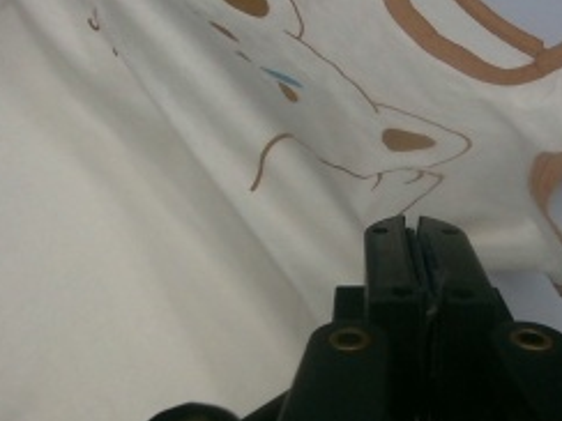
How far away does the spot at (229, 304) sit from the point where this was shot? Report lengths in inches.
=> Looks like 7.3 in.
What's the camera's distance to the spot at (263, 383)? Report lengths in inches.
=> It's roughly 6.7 in from the lens.
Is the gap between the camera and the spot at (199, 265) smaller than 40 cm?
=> yes
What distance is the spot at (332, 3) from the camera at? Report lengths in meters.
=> Somewhere near 0.268 m.
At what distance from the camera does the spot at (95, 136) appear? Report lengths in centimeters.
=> About 22.8 cm from the camera.
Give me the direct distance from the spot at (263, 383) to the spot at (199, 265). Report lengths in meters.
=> The distance is about 0.051 m.
